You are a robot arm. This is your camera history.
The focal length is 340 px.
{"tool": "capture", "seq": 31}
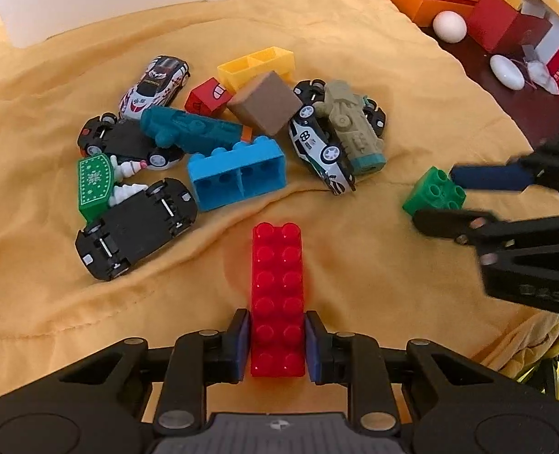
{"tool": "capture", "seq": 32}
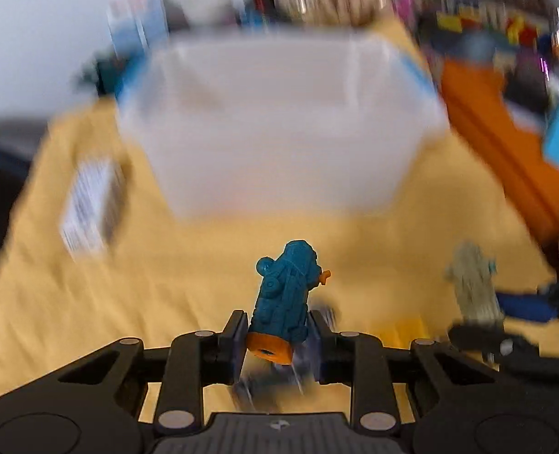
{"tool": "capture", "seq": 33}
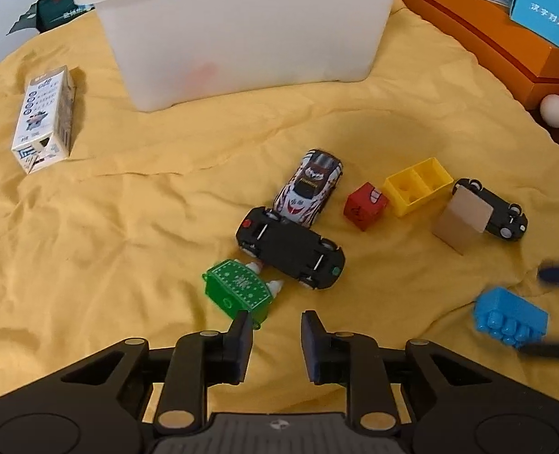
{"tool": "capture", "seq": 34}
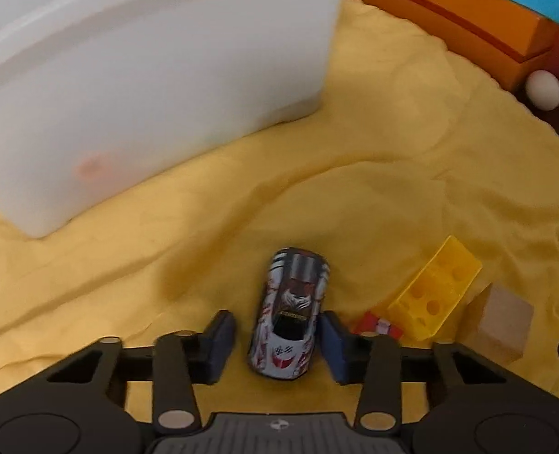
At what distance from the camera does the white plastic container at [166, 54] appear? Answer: Looks like 6 inches.
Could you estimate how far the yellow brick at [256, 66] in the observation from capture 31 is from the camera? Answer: 8 inches from the camera.
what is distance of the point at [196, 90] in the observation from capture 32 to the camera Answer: The depth is 15 inches.
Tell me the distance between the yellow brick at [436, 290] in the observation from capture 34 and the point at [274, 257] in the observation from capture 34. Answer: Looks like 3 inches.
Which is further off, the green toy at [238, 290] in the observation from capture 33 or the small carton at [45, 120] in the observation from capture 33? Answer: It would be the small carton.
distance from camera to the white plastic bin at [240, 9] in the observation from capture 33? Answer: The depth is 9 inches.
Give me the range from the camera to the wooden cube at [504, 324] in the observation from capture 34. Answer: I'd say 5 inches.
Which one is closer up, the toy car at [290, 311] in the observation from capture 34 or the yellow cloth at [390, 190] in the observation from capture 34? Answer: The toy car is closer to the camera.
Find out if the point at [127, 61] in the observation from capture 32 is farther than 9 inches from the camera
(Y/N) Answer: Y
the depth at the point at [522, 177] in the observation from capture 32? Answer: 14 inches.
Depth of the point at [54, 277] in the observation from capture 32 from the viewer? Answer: 12 inches from the camera.
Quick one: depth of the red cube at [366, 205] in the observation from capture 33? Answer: Close to 8 inches.
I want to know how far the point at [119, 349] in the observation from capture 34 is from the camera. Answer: About 4 inches.
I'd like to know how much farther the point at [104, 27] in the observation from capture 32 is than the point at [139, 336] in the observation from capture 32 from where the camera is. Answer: It's 13 inches deeper.
